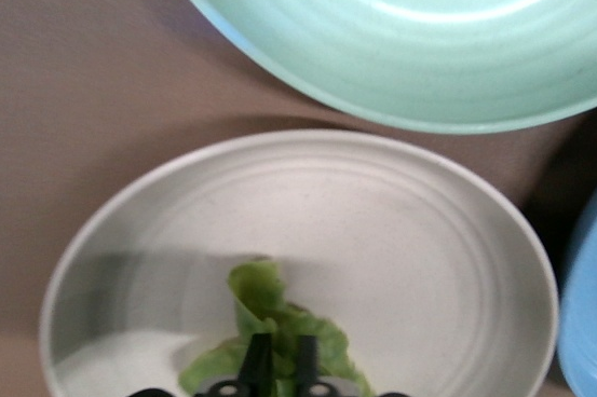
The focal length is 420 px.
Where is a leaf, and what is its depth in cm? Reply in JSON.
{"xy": [274, 313], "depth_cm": 16.2}
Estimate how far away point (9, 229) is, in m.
0.156
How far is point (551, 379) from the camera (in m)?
0.212
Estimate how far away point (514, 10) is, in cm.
12.6
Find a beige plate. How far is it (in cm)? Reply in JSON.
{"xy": [425, 232], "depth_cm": 15.9}
